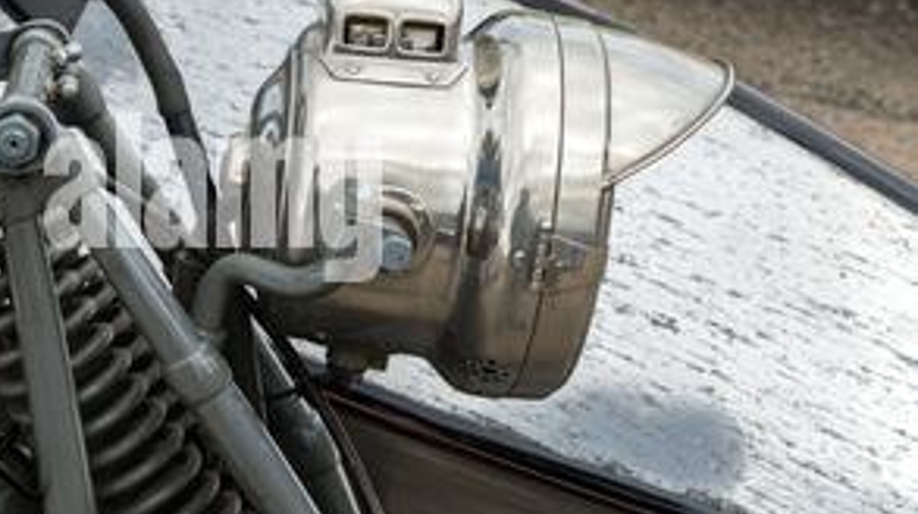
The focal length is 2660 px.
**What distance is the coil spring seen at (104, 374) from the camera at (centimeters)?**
The camera is 125.5 centimeters from the coil spring seen at (104, 374).

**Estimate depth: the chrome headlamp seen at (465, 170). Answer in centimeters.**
The chrome headlamp seen at (465, 170) sits about 120.5 centimeters away.

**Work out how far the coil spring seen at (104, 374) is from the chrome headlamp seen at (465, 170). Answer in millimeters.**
Best guess: 197 millimeters.

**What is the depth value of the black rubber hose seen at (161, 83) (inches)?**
Roughly 51.9 inches.

